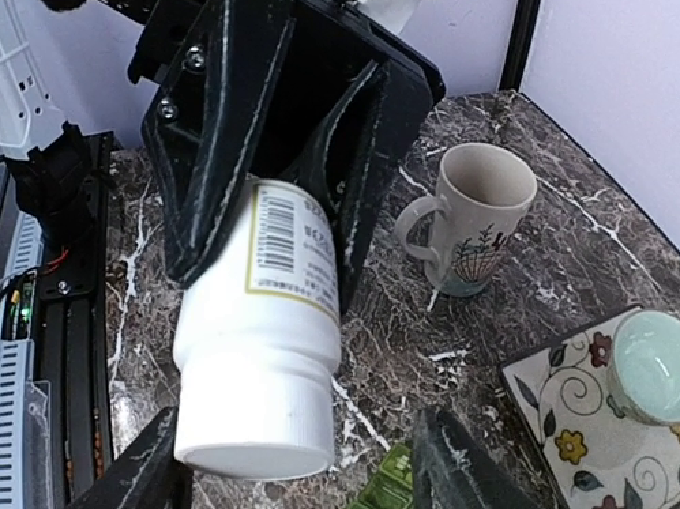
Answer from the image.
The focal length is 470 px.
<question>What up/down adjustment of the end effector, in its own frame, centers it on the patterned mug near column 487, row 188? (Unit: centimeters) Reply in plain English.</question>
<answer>The gripper's vertical error to the patterned mug near column 487, row 188, expressed in its own frame, is 9.4 cm down.</answer>
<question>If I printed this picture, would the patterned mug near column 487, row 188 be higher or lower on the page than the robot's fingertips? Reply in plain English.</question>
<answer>In the picture, the patterned mug near column 487, row 188 appears higher than the robot's fingertips.</answer>
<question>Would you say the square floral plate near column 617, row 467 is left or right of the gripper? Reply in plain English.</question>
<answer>The side of the gripper that the square floral plate near column 617, row 467 is on is the right.</answer>
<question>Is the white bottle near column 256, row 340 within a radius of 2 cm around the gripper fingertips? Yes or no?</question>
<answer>No</answer>
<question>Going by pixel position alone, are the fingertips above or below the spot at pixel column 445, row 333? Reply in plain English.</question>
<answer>The fingertips appear below the spot at pixel column 445, row 333 in the shot.</answer>
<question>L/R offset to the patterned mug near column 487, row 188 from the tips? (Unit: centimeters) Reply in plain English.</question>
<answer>Compared with the fingertips, the patterned mug near column 487, row 188 sits off to the side by 17.9 cm to the right.</answer>
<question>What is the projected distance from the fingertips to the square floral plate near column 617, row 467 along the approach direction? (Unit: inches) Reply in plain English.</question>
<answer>The axial distance from the jaws to the square floral plate near column 617, row 467 is 4.0 in.</answer>
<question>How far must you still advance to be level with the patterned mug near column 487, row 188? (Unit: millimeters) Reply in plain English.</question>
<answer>The remaining forward travel before the fingers are even with the patterned mug near column 487, row 188 is 328 mm.</answer>
